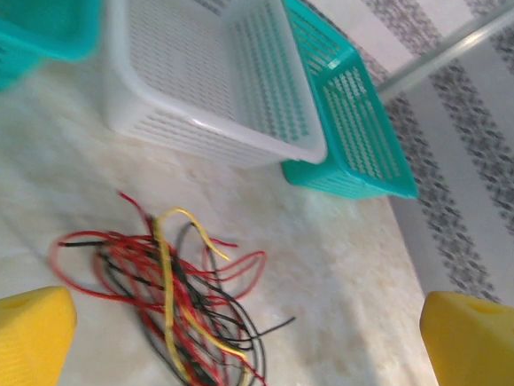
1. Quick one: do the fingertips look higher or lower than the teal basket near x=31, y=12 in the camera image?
In the camera image, the fingertips appear lower than the teal basket near x=31, y=12.
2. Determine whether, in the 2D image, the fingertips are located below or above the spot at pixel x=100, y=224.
The fingertips appear below the spot at pixel x=100, y=224 in the 2D image.
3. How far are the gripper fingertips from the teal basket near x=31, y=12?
35.8 cm, roughly.
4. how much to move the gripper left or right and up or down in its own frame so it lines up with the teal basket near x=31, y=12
Shift 20.2 cm left and 7.1 cm up.
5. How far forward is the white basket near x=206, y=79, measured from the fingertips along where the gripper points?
42.5 cm ahead.
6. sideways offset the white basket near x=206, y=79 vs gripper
Best guess: 5.7 cm left.
